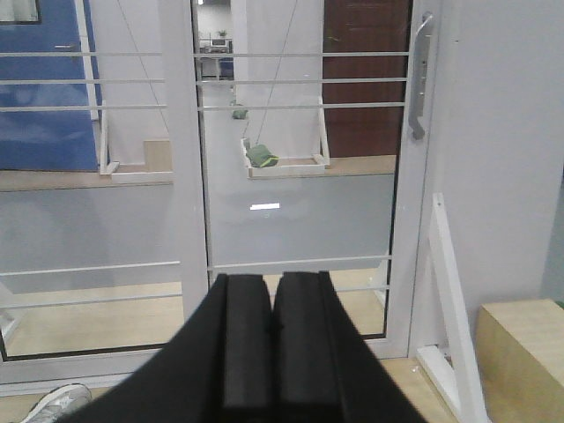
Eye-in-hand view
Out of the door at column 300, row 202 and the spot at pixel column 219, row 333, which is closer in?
the spot at pixel column 219, row 333
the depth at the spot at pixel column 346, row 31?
111.6 centimetres
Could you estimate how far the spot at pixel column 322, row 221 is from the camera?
127.8 centimetres
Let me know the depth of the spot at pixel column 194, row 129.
113.6 centimetres
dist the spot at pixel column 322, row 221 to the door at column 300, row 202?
9.2 centimetres
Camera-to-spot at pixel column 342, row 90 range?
116.2 centimetres
